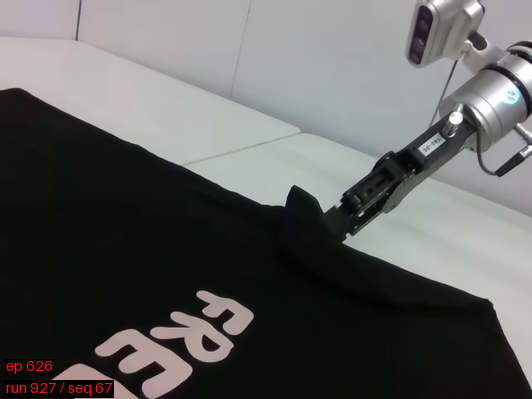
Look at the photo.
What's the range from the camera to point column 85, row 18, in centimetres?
Roughly 108.5 centimeters

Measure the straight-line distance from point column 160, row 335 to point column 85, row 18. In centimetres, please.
Roughly 95.2 centimeters

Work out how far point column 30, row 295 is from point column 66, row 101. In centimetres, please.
Roughly 45.5 centimeters

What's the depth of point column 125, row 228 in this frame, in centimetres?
Roughly 43.1 centimeters

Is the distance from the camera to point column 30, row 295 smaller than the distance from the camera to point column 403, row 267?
Yes

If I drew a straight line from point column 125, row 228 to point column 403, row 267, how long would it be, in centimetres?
Roughly 27.4 centimeters

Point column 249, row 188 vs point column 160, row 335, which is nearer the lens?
Point column 160, row 335

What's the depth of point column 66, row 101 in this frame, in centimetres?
Roughly 71.5 centimeters

